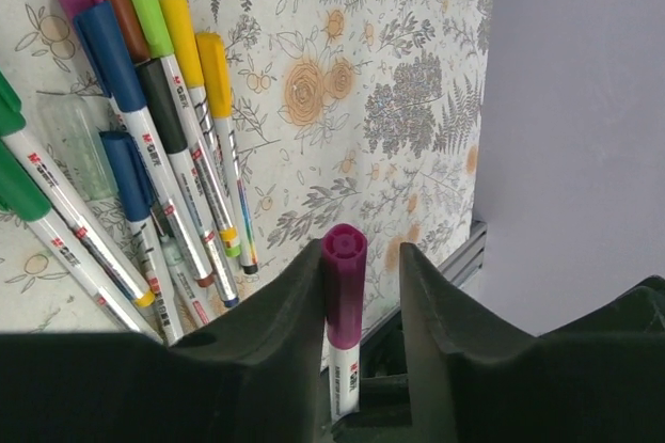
how wide the purple cap at (343,244) is in mm? Answer in JSON. -> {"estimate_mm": 10}
closest to cam between the yellow-capped pen at (195,117) and the purple cap at (343,244)? Answer in JSON. -> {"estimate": "purple cap"}
